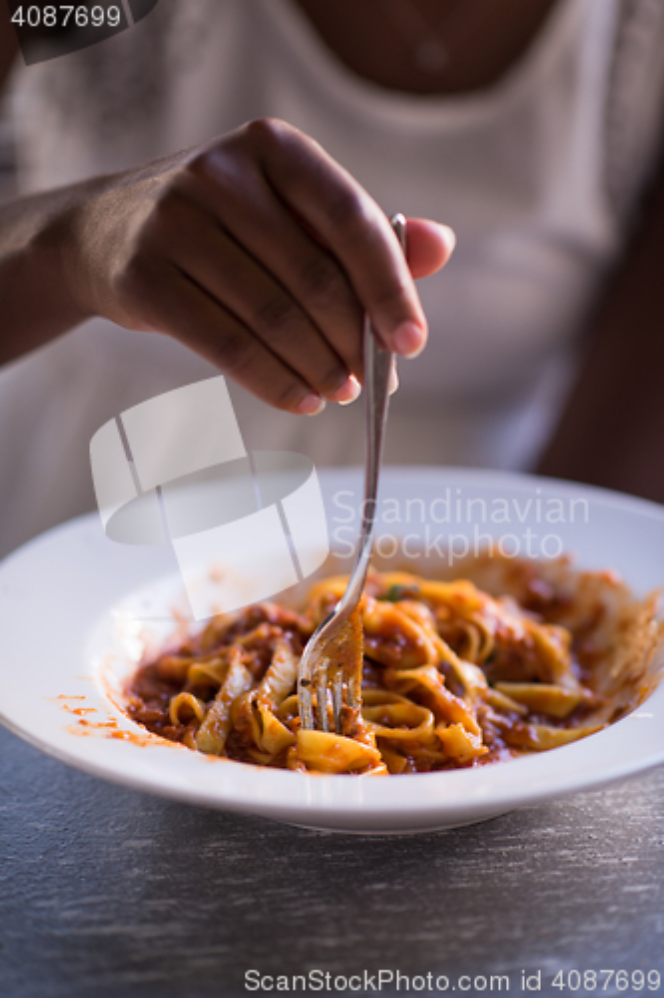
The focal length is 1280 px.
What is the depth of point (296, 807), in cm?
35.7
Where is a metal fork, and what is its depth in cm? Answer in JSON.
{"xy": [341, 621], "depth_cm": 45.1}
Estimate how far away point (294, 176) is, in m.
0.373
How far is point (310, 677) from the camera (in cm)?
45.8
